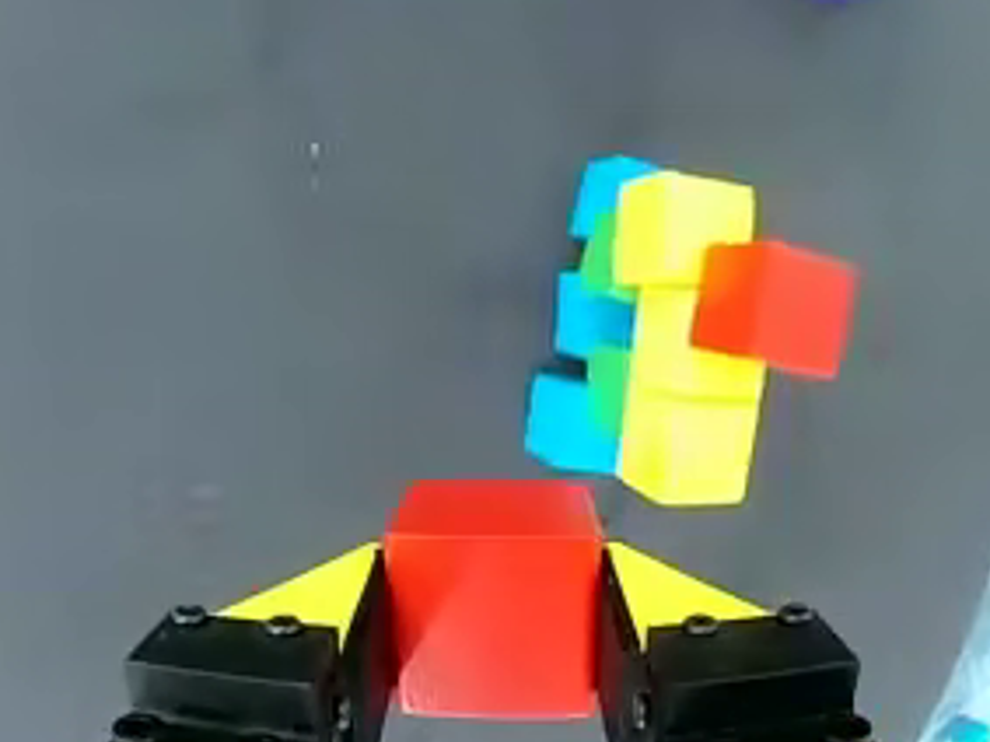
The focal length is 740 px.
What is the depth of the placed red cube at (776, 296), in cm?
18.2
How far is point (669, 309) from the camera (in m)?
0.207
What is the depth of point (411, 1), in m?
0.260
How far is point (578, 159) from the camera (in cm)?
28.0
